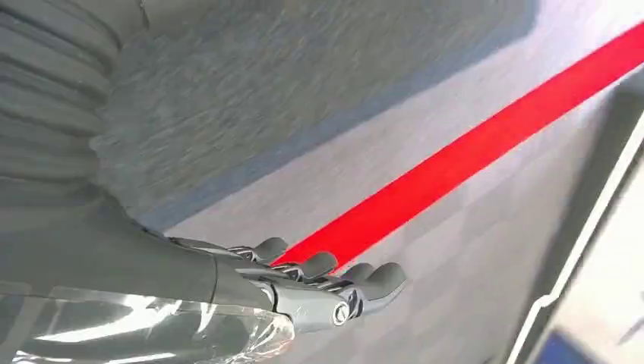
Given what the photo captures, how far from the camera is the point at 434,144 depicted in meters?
1.56

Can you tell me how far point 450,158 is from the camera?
0.35 m

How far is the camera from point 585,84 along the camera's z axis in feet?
1.27

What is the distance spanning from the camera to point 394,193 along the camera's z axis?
0.35 meters

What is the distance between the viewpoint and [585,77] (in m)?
0.39

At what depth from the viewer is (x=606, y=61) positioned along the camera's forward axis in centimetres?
39.5

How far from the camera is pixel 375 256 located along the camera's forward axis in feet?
5.67

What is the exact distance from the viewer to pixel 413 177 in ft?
1.15

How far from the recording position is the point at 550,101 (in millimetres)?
379
